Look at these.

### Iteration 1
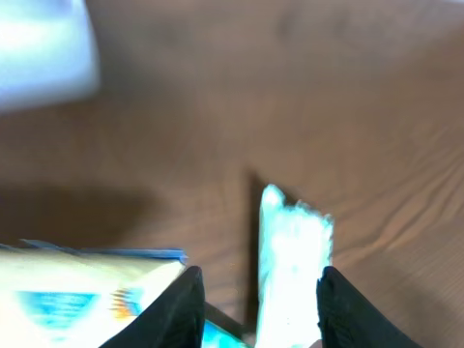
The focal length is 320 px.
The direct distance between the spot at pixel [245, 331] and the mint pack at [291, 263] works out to 0.069 m.
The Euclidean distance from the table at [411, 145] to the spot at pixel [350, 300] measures 0.384 m.
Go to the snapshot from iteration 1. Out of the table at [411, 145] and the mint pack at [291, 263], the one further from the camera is the table.
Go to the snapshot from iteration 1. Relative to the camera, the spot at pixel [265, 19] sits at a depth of 0.332 m.

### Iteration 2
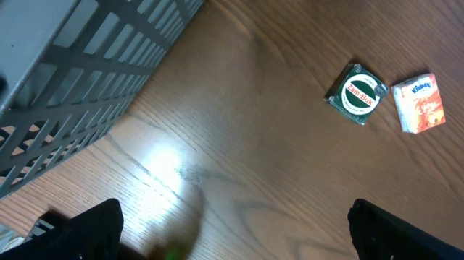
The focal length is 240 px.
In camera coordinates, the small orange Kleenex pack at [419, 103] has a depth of 0.323 m.
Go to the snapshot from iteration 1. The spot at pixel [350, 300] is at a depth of 0.070 m.
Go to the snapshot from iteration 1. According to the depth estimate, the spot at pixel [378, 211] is 0.337 m from the camera.
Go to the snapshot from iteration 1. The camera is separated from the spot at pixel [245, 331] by 0.251 m.
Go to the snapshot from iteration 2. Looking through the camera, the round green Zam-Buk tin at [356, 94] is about 0.325 m away.
